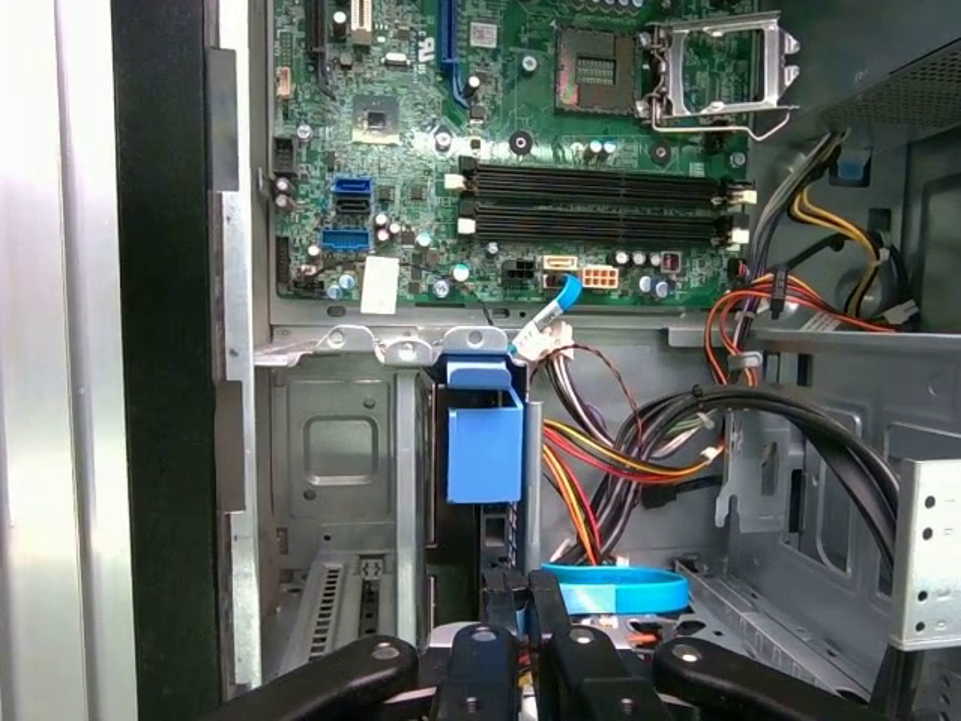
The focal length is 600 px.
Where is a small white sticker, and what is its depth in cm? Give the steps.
Position in the image: (379, 284)
Endpoints: (377, 314), (381, 257)
Apparent span = sqrt((381 - 377)^2 + (314 - 257)^2) = 57 px
True span ≈ 2.4 cm
Distance = focal length * true span / apparent span = 600 * 2.4 / 57 = 25.3 cm
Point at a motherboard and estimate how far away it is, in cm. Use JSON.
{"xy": [511, 135], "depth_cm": 29.5}
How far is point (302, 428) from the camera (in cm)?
30.5
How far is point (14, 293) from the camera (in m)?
0.28
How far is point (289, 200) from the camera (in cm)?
27.4
